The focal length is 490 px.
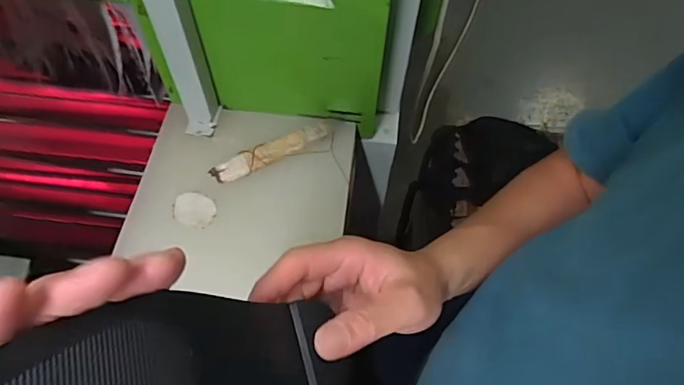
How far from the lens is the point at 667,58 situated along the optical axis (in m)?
1.872

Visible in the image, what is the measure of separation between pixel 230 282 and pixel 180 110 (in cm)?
22.3

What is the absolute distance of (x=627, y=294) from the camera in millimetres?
252

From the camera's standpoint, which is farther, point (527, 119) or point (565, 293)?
point (527, 119)

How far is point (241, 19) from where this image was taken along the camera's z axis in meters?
0.502

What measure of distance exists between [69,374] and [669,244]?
0.269 metres

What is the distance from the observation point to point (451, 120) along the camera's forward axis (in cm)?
175.4

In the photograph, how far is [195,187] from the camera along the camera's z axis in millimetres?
557

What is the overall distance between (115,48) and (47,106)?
0.511 feet

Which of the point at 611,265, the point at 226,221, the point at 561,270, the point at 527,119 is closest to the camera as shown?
the point at 611,265

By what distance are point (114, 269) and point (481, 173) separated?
69.1 centimetres

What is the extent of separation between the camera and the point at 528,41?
1728 millimetres

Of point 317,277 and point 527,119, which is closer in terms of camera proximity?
point 317,277

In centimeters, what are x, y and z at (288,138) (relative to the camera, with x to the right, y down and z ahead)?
(-6.4, -6.4, 58.1)

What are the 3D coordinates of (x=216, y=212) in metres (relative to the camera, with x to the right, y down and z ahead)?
(-0.138, 0.022, 0.541)

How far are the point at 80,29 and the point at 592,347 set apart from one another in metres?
0.585

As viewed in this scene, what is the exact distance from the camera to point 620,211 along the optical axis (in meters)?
0.291

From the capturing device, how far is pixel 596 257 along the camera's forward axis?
0.944 feet

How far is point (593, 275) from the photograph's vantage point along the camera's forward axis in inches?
11.07

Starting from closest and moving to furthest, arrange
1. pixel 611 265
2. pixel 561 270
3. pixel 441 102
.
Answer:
pixel 611 265 < pixel 561 270 < pixel 441 102

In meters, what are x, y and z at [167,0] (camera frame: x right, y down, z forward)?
(-0.162, -0.177, 0.455)

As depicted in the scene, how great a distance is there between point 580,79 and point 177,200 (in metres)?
1.714

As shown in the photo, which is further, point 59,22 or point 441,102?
point 441,102
